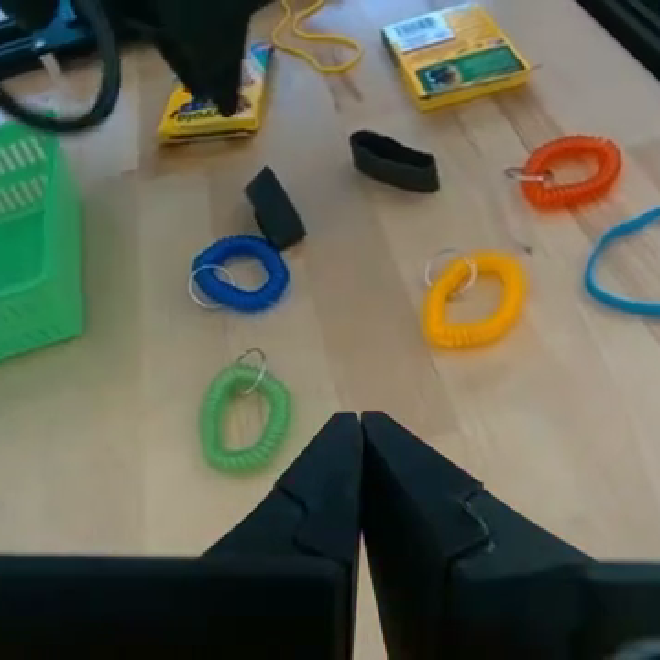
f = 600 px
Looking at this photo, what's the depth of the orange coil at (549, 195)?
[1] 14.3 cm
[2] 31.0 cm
[2]
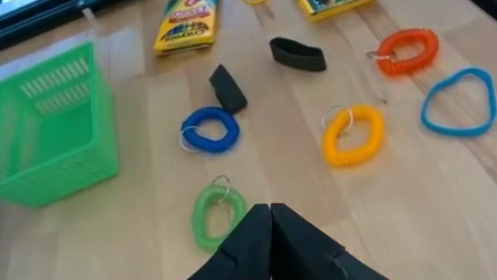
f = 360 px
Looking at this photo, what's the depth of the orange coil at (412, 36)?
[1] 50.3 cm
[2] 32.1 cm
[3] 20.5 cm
[2]
